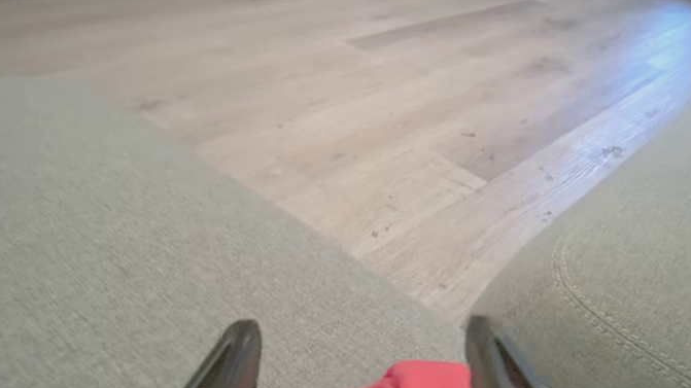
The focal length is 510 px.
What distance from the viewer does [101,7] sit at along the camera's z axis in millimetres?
1652

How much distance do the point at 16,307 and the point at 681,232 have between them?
43.2cm

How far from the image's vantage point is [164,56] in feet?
4.683

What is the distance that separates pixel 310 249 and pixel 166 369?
0.124 metres

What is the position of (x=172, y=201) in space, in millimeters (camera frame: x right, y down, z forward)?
(-106, 5, 319)

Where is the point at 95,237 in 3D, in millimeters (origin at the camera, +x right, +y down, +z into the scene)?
(-132, 23, 270)

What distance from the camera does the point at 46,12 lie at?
1.582 meters

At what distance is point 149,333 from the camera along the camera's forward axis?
21.7 cm

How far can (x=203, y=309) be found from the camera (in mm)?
236

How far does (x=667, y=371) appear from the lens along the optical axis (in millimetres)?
300

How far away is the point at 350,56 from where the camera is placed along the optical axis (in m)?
1.575

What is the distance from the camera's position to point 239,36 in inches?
63.01

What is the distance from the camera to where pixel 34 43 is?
4.596ft

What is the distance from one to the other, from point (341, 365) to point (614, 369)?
0.674ft

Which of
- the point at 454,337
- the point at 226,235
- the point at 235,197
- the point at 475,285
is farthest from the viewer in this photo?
the point at 475,285

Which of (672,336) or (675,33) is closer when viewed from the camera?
(672,336)

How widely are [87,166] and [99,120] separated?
76 mm

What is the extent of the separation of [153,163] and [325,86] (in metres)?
1.065

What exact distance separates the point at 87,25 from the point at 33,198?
1.432 m

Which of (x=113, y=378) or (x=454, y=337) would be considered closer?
(x=113, y=378)

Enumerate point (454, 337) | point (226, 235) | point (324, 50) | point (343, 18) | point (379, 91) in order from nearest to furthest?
point (454, 337) → point (226, 235) → point (379, 91) → point (324, 50) → point (343, 18)

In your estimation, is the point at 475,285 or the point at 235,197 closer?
the point at 235,197

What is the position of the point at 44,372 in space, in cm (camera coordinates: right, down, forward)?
(-11.9, 7.0, 19.2)
